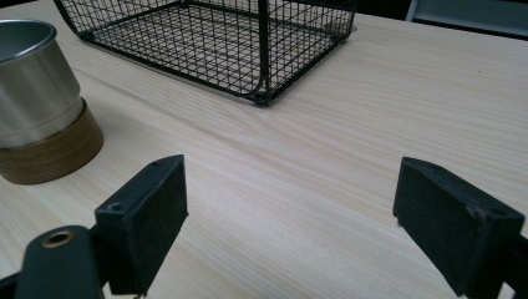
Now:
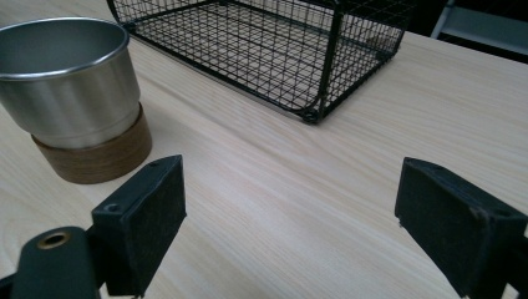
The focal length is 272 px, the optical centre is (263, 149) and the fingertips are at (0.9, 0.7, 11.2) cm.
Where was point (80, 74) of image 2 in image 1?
[2, 67]
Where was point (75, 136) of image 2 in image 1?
[12, 133]
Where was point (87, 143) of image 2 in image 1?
[28, 140]
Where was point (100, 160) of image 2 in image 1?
[42, 157]
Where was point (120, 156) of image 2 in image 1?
[64, 152]
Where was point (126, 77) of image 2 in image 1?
[58, 71]
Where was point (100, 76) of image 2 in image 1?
[26, 69]
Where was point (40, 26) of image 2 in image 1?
out of view
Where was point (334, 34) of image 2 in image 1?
[262, 13]
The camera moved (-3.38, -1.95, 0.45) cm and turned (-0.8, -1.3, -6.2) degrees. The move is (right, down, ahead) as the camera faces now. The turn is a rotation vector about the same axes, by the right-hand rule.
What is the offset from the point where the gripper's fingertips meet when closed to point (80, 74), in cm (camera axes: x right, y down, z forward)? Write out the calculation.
Match in image 1: (2, 67)
Lens distortion: small
Corrected for the turn = (2, 67) rotated by (0.8, 1.3, 6.2) degrees = (23, 38)
Disparity in x = 23 - 80 = -57 px
Pixels from centre = 23 - 263 = -240 px
Depth = (focal length * move right - pixels from centre * move ahead) / disparity = (272 * (-3.38) - (-240) * 0.45) / (-57) = (-919.36 - (-108)) / (-57) = -811.36 / (-57) = 14.2 cm
Right of the camera: about -9.7 cm
Down from the camera: about -4.0 cm
Offset = (right, down, depth) - fingertips = (-9.7, -4.0, 14.2) - (0.9, 0.7, 11.2) = (-10.6, -4.7, 3.0) cm
Between the fingers? no
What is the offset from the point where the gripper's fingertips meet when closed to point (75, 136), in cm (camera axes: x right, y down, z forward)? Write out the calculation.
Match in image 1: (12, 133)
Lens distortion: small
Corrected for the turn = (12, 133) rotated by (0.8, 1.3, 6.2) degrees = (26, 103)
Disparity in x = 26 - 75 = -49 px
Pixels from centre = 26 - 263 = -237 px
Depth = (focal length * move right - pixels from centre * move ahead) / disparity = (272 * (-3.38) - (-237) * 0.45) / (-49) = (-919.36 - (-106.65)) / (-49) = -812.71 / (-49) = 16.6 cm
Right of the camera = (x - centre x) * depth / focal length = (75 - 263) * 16.6 / 272 = -11.5 cm
Down from the camera = (y - centre y) * depth / focal length = (136 - 149) * 16.6 / 272 = -0.8 cm
Offset = (right, down, depth) - fingertips = (-11.5, -0.8, 16.6) - (0.9, 0.7, 11.2) = (-12.4, -1.5, 5.4) cm
Between the fingers? no
